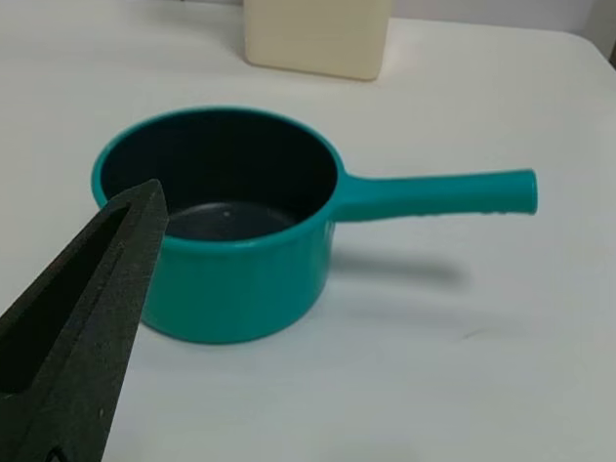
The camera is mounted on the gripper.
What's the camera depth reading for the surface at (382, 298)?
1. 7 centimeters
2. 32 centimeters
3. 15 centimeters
2.
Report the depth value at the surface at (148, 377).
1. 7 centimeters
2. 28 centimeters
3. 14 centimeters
2.
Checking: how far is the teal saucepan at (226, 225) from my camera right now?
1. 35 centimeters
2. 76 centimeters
1.
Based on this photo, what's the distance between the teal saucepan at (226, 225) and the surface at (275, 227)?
3 centimeters
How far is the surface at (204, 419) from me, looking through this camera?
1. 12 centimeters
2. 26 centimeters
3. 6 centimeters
2.
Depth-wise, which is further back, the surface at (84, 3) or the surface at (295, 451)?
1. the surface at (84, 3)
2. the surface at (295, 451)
1.
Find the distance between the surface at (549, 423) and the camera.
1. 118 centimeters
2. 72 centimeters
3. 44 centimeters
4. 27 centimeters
4.
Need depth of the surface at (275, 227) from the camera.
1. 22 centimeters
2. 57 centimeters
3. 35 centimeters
3.
